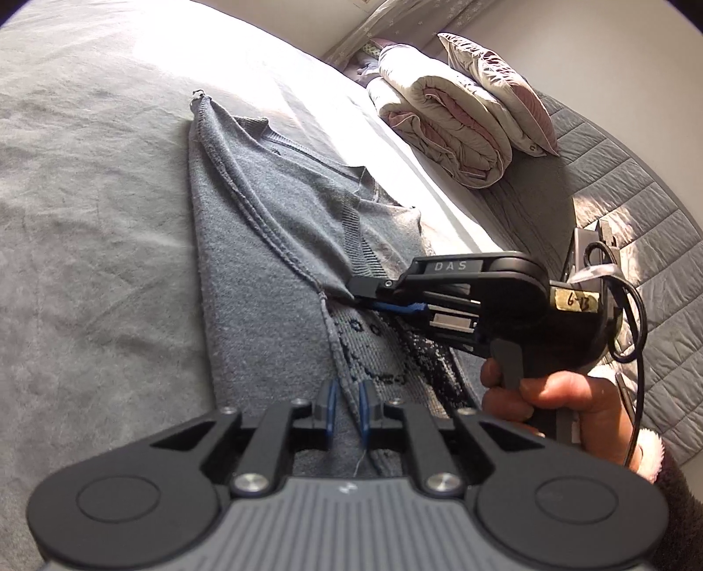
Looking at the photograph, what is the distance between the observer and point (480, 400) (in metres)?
0.265

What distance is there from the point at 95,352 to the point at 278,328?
98 mm

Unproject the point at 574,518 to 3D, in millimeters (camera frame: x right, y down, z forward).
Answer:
(41, 38, 39)

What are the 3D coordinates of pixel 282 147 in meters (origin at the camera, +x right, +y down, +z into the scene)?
(-0.071, -0.178, 0.326)

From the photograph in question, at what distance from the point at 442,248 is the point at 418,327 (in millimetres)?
255

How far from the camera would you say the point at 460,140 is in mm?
951

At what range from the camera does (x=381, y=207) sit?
382 mm

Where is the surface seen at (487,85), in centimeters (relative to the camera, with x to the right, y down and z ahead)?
(50.2, -79.4, 88.8)

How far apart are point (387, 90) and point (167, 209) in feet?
3.556

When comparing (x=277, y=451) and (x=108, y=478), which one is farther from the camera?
(x=277, y=451)

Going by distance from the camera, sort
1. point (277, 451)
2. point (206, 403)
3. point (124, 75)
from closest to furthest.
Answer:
point (277, 451), point (206, 403), point (124, 75)

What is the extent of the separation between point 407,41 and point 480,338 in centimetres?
243.5

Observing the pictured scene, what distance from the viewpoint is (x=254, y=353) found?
15.7cm

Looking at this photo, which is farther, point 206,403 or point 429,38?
point 429,38

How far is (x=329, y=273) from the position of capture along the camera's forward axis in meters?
0.234

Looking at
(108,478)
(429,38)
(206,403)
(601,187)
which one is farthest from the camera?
(429,38)

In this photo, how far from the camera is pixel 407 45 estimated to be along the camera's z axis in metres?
1.025

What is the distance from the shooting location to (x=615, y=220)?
794 mm

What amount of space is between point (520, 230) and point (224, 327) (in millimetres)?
1119

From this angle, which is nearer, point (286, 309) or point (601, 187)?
point (286, 309)

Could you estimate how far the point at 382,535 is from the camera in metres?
0.044

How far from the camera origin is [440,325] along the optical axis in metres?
0.243

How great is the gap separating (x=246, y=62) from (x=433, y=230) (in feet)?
1.583
